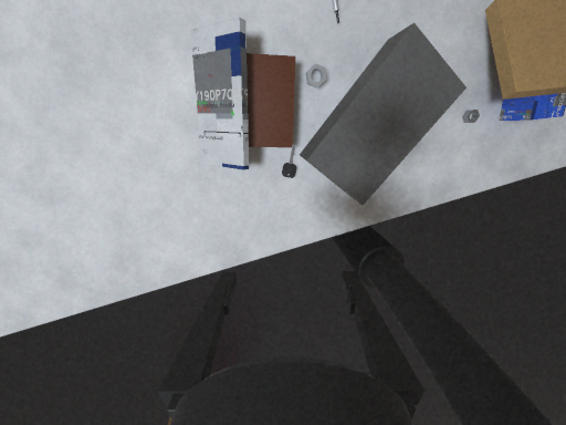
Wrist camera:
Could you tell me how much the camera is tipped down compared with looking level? 69 degrees
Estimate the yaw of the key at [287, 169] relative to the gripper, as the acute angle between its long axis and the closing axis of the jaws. 77 degrees
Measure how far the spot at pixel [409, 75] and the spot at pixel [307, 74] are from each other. 13.1 centimetres
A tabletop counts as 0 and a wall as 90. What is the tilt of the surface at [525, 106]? 90 degrees
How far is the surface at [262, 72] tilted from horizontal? 0 degrees
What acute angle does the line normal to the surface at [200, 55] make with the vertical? 38 degrees
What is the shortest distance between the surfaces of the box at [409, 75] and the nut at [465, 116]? 6.5 centimetres
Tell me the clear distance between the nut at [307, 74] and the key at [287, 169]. 8.9 centimetres
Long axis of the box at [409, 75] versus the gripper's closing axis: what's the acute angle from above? 51 degrees
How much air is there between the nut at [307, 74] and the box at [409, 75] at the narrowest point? 3.7 centimetres
